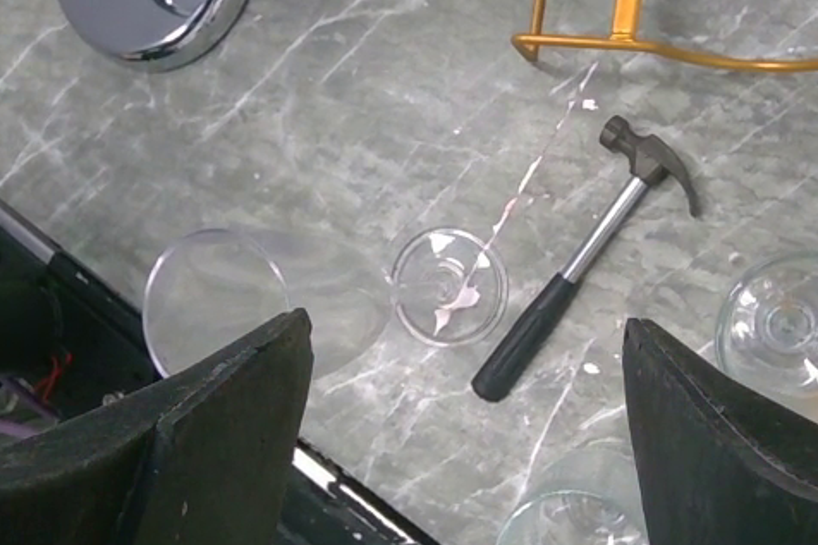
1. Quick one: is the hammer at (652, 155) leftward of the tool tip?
no
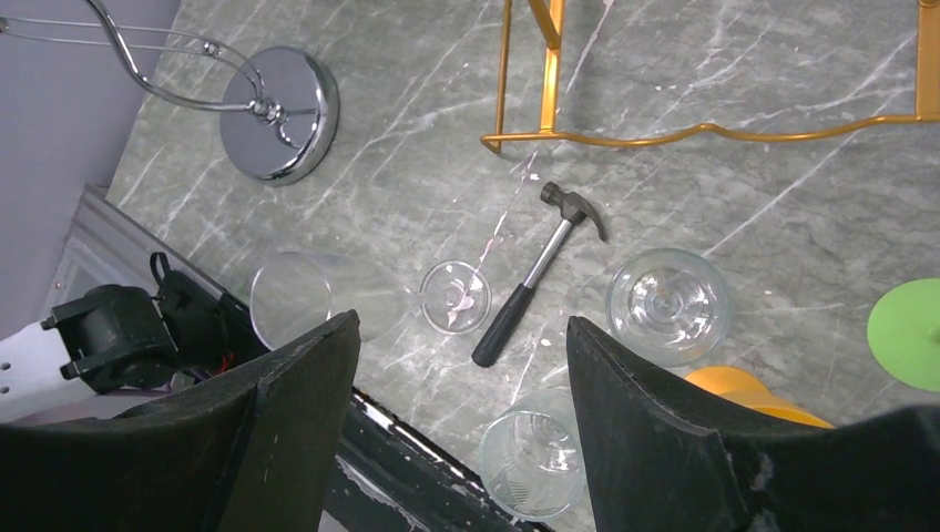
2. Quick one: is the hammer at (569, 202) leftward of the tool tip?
no
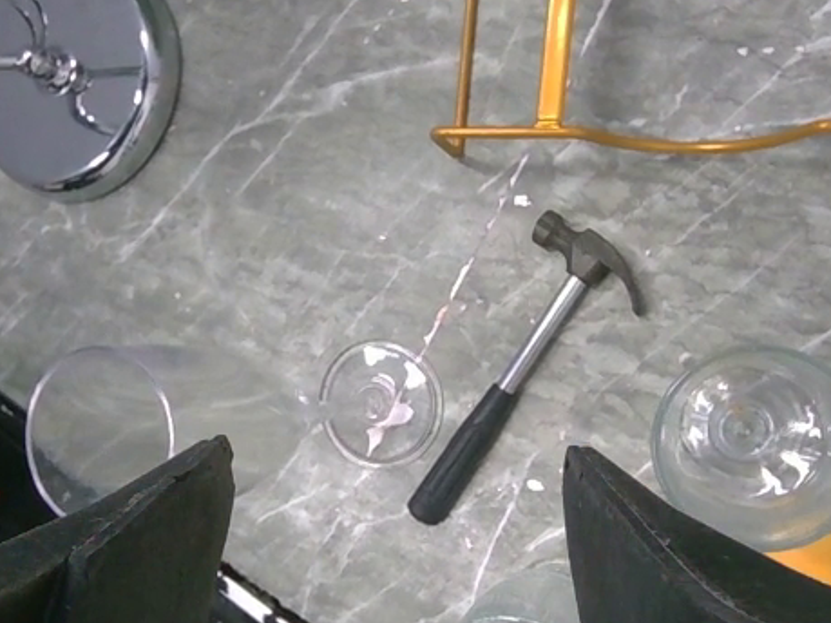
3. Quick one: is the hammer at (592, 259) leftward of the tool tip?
no
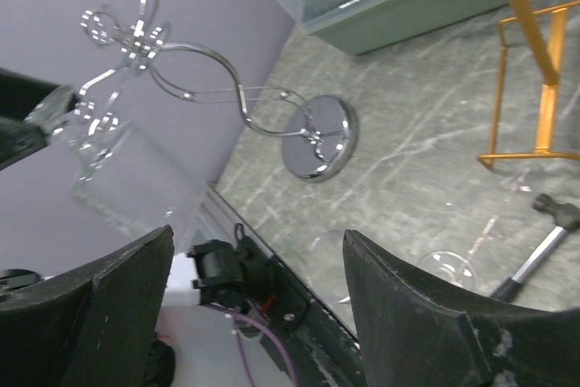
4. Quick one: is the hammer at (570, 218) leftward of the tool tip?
no
